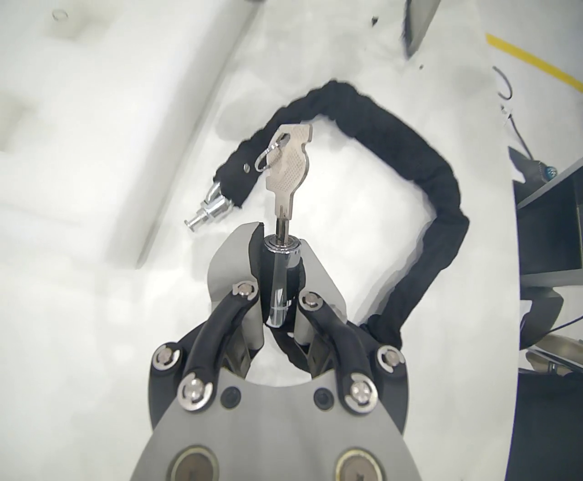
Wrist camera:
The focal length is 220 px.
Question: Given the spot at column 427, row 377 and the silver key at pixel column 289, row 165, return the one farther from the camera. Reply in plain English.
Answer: Of the spot at column 427, row 377 and the silver key at pixel column 289, row 165, the one farther from the camera is the spot at column 427, row 377.

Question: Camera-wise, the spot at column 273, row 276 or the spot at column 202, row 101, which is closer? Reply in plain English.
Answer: Between the spot at column 273, row 276 and the spot at column 202, row 101, the one closer to the camera is the spot at column 273, row 276.

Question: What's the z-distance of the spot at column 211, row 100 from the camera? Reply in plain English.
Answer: The spot at column 211, row 100 appears at a camera distance of 18.1 centimeters.

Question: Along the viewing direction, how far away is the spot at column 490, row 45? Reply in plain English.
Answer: The z-distance from the camera to the spot at column 490, row 45 is 26.6 centimeters.

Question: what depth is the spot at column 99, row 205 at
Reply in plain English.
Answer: The distance between the lens and the spot at column 99, row 205 is 11.9 centimeters.

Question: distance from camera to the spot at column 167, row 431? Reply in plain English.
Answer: From where the picture was taken, the spot at column 167, row 431 is about 5.1 centimeters away.

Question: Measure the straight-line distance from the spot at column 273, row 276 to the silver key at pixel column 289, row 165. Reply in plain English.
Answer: The vector from the spot at column 273, row 276 to the silver key at pixel column 289, row 165 has a length of 5.1 centimeters.

